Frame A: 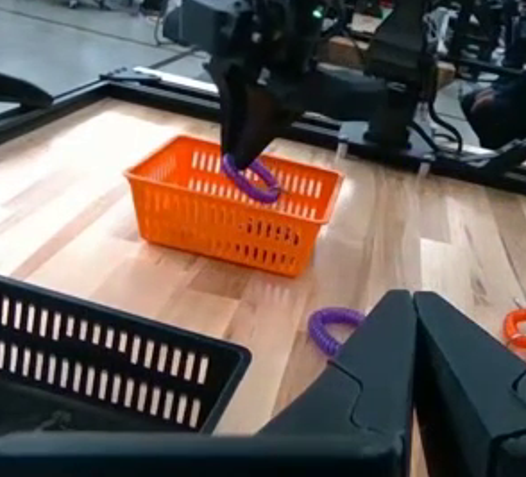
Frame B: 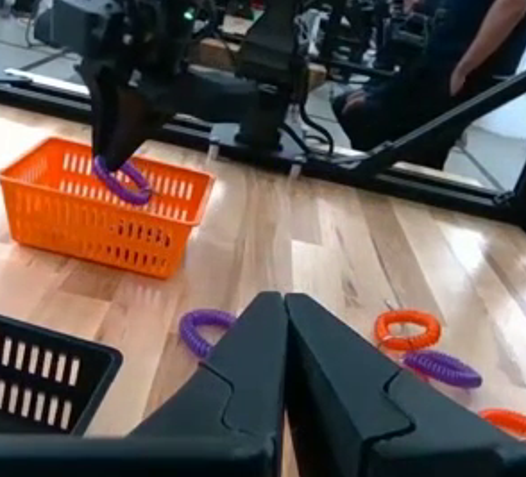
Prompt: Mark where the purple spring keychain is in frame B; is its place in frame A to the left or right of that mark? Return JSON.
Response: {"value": "right"}

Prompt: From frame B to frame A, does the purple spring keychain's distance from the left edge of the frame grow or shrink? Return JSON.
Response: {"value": "grow"}

